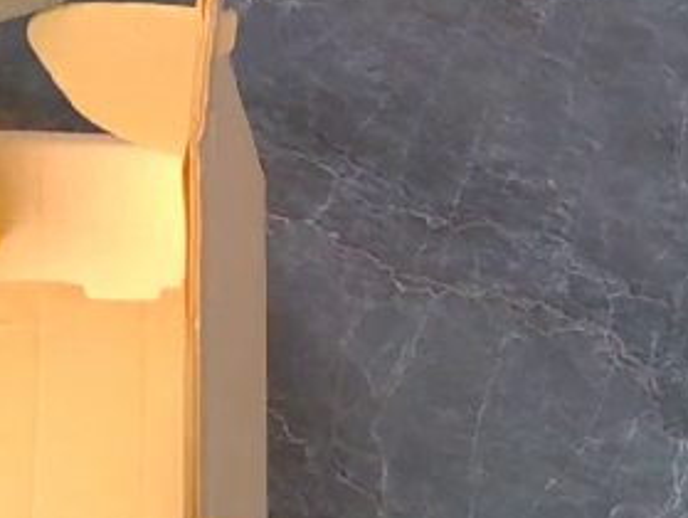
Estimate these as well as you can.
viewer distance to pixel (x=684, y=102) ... 0.28 m
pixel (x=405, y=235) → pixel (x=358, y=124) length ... 0.03 m
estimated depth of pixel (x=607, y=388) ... 0.27 m
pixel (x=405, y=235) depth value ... 0.27 m
